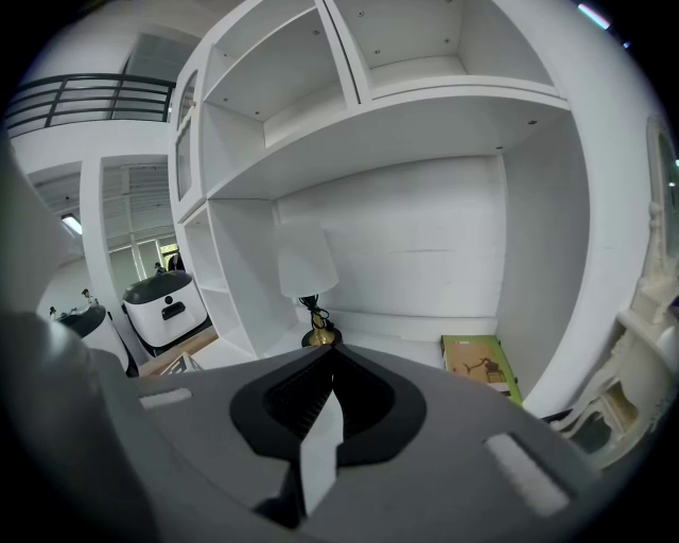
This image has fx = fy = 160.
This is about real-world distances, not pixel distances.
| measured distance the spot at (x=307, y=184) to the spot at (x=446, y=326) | 22 in. |
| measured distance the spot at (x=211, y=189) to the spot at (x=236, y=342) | 21 in. |
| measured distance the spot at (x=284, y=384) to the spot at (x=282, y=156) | 12 in. |
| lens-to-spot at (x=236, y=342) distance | 21 in. |
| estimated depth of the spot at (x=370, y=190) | 16 in. |
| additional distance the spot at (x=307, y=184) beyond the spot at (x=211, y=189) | 5 in. |
